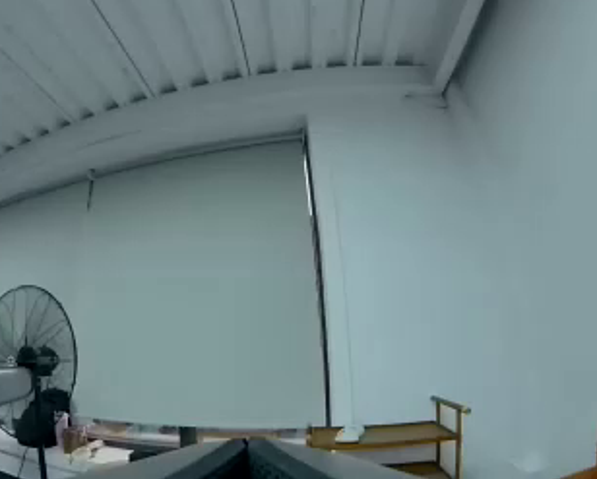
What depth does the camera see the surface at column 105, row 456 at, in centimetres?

roughly 122.9 centimetres

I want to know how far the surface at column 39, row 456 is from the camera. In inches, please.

roughly 33.9 inches

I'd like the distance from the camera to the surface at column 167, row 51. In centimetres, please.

roughly 165.4 centimetres

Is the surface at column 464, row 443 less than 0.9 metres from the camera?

no

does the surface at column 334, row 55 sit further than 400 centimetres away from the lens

no

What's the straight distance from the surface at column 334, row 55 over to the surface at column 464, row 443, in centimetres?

roughly 243.3 centimetres

